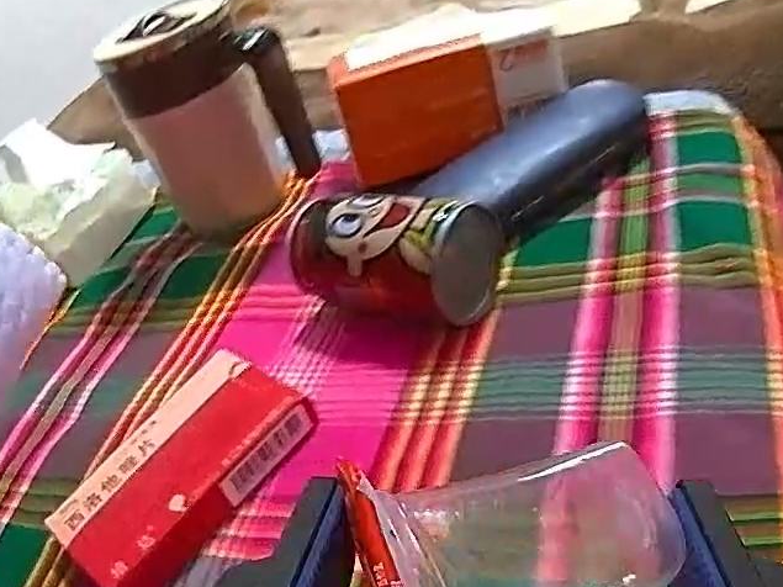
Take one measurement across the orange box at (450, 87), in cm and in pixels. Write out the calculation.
Physical size ~ 12.5 cm
Endpoints: (343, 121), (559, 54)
Size in the image = sqrt((559 - 343)**2 + (121 - 54)**2) = 226 px
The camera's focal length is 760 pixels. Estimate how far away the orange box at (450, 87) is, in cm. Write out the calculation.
Depth = focal length * physical size / size in the image = 760 * 12.5 / 226 = 42.0 cm
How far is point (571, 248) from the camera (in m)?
0.346
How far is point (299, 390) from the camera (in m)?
0.312
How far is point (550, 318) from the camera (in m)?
0.310
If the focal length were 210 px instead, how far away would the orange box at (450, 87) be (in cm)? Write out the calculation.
Depth = focal length * physical size / size in the image = 210 * 12.5 / 226 = 11.6 cm
